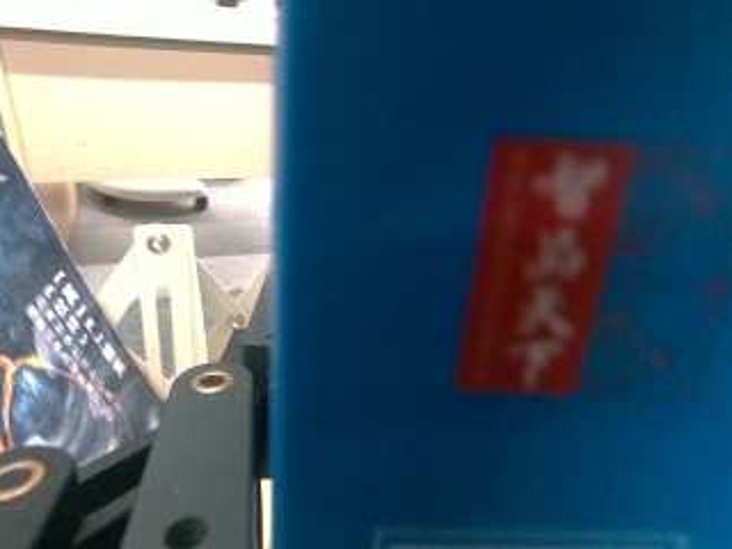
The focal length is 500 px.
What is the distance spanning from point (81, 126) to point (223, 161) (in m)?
0.354

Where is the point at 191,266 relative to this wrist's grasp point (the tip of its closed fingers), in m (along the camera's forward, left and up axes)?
(0.101, 0.080, 0.010)

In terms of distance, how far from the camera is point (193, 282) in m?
0.214

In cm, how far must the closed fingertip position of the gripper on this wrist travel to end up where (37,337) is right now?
14.1

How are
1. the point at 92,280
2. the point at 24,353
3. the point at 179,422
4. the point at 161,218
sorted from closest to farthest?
the point at 179,422 → the point at 24,353 → the point at 92,280 → the point at 161,218

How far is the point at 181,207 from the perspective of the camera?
1864 millimetres

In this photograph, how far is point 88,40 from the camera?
41.68 inches

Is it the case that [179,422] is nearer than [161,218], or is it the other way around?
[179,422]

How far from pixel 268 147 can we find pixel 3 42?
2.089 feet

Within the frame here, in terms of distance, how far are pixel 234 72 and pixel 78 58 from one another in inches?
13.82

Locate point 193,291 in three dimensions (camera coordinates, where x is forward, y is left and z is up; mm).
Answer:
(216, 77, -8)

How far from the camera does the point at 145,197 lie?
1751mm

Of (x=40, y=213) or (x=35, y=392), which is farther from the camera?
(x=40, y=213)

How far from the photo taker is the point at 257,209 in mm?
1944

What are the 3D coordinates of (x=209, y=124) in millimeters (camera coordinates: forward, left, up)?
(1265, 409, 391)

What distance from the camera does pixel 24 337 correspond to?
169 millimetres

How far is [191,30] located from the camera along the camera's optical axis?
111.8 centimetres

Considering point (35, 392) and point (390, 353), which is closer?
point (390, 353)

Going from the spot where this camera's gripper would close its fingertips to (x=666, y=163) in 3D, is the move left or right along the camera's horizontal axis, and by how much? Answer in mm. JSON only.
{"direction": "right", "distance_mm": 25}

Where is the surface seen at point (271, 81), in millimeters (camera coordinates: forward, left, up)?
(1258, 245, 498)

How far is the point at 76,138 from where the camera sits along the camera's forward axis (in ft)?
3.826

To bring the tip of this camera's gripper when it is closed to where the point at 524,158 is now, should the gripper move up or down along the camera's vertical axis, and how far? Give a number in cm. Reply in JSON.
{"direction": "up", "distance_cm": 1.7}

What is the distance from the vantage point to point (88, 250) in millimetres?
1546

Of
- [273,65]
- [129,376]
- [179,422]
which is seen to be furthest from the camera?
[273,65]

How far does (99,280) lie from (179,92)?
62.8 cm

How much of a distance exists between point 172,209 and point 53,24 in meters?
0.883

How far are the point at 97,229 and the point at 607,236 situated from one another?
1.872 metres
